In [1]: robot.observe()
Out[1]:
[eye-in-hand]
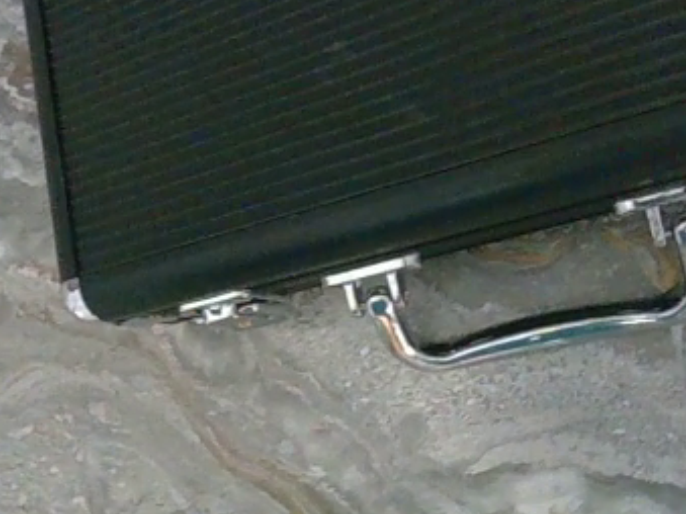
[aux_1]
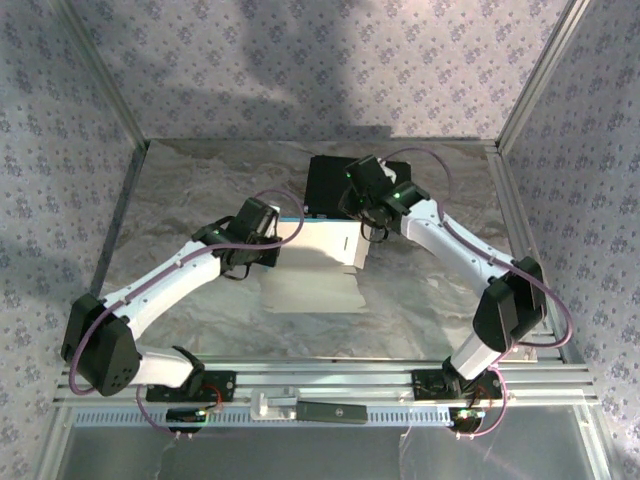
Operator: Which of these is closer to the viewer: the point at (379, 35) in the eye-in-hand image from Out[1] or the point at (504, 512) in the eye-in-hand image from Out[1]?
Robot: the point at (379, 35) in the eye-in-hand image from Out[1]
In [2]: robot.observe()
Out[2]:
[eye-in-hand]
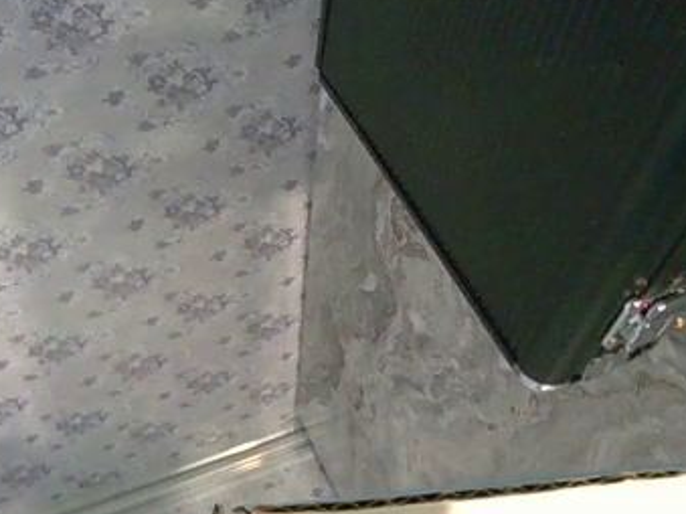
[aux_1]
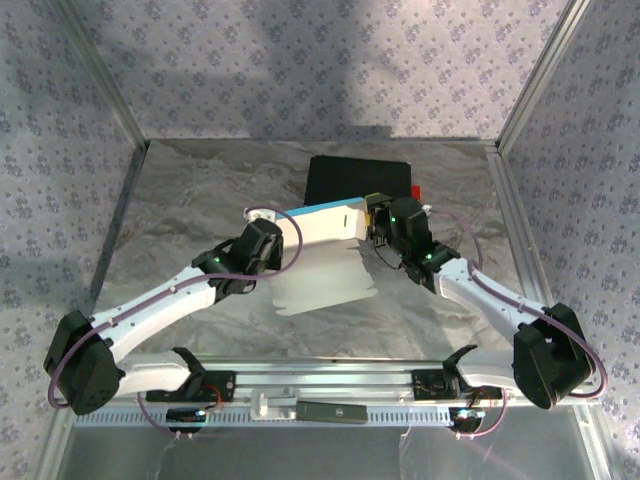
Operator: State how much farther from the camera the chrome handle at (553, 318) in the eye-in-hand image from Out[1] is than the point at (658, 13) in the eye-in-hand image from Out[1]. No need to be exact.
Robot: about 6 centimeters
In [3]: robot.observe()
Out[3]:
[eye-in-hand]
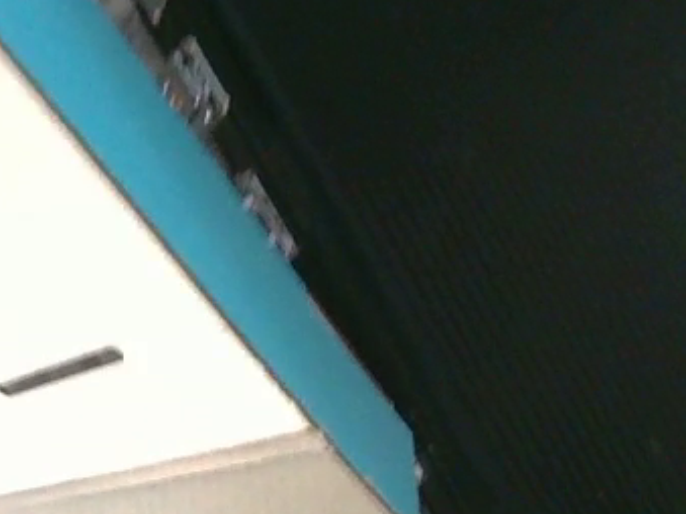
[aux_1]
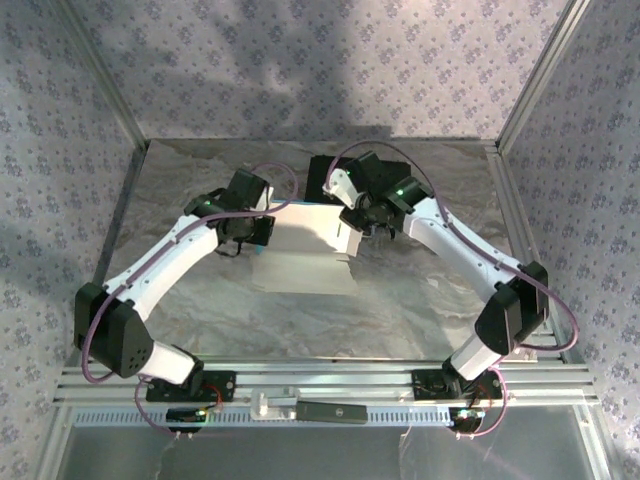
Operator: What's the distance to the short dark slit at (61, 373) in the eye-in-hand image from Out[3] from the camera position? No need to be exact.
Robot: about 15 centimeters
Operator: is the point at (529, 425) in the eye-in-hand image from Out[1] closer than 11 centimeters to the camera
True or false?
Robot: false
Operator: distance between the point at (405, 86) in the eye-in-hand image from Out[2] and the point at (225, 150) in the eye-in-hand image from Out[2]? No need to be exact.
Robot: about 30 centimeters
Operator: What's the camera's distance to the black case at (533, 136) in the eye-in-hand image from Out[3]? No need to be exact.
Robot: about 28 centimeters
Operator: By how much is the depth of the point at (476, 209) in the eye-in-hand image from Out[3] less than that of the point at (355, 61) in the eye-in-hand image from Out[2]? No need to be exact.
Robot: 9 centimeters
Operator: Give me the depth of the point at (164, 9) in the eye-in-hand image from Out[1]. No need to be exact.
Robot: about 26 centimeters
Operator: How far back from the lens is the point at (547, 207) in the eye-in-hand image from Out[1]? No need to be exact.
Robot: about 22 centimeters
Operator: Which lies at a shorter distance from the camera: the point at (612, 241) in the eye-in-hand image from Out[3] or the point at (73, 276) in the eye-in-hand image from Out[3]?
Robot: the point at (73, 276) in the eye-in-hand image from Out[3]
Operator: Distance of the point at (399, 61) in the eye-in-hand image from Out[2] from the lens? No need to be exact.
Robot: about 32 centimeters
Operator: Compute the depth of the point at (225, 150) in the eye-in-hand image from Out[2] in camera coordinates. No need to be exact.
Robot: about 60 centimeters
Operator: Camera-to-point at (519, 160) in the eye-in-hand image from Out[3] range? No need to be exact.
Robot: about 28 centimeters
